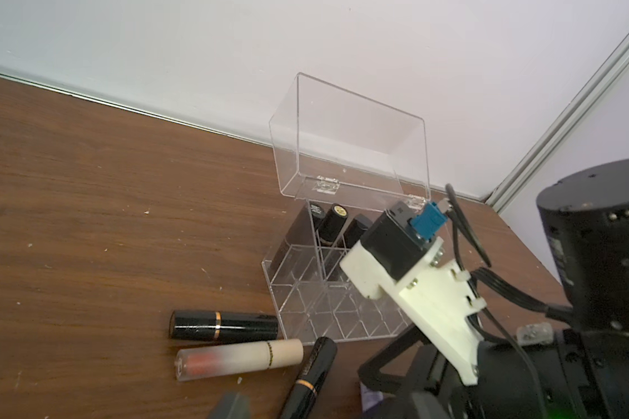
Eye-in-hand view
The gap from the gripper tips to the loose lipsticks at column 239, row 360 is around nineteen centimetres.
